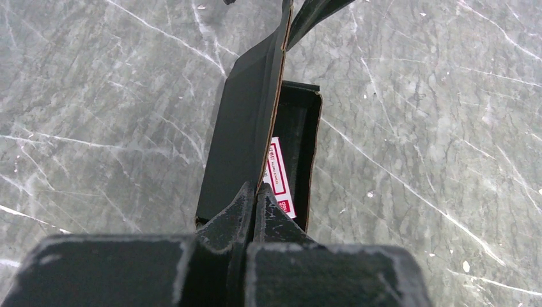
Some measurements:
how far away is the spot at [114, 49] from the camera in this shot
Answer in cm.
It's about 28.4 cm away.
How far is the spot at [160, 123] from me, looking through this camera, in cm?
Depth: 25.9 cm.
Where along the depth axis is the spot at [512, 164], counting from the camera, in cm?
Looks like 25.6 cm.
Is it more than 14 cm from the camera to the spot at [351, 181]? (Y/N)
Y
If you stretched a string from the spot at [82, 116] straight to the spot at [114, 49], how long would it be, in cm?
That's roughly 7.9 cm.
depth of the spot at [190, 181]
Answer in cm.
It's 24.2 cm away.
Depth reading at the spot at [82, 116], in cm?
I'd say 25.9 cm.
